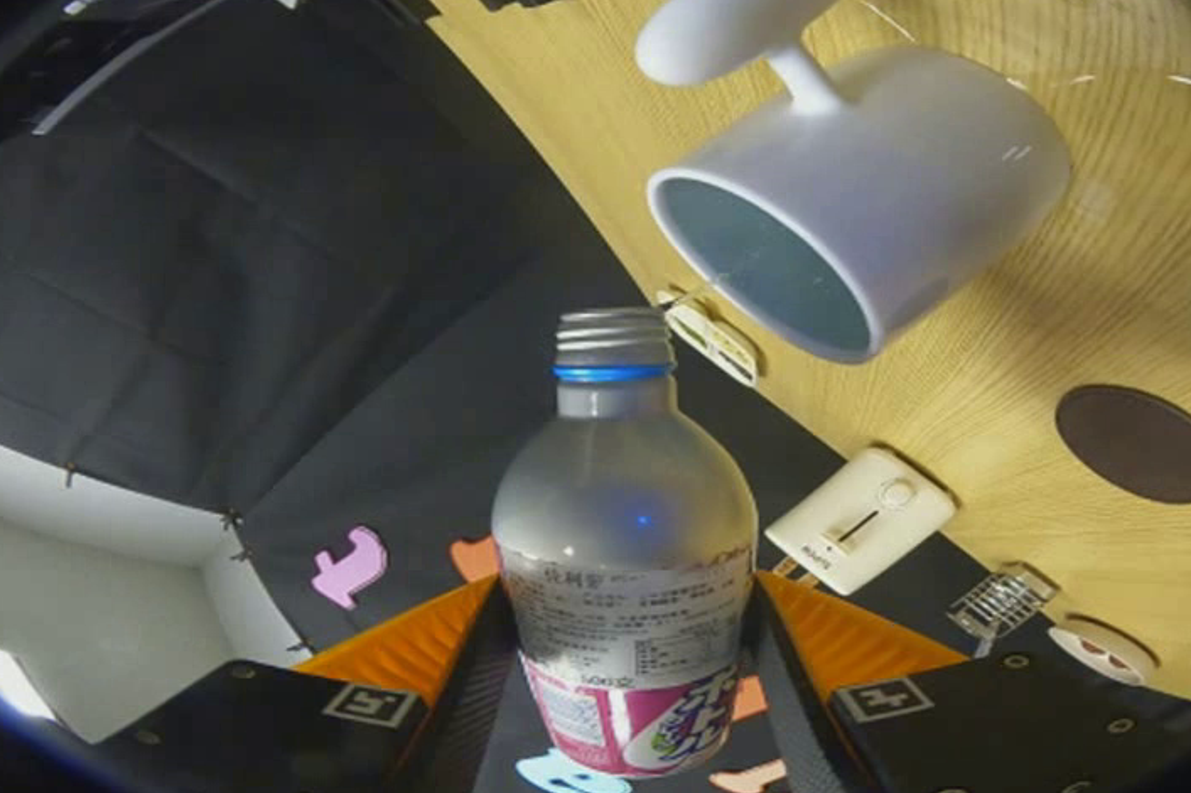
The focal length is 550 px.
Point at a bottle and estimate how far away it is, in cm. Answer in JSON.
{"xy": [623, 505], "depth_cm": 10.5}
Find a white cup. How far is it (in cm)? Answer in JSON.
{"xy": [840, 210], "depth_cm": 9.0}
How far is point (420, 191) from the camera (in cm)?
68.3
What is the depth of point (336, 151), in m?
0.56
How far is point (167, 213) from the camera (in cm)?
47.9
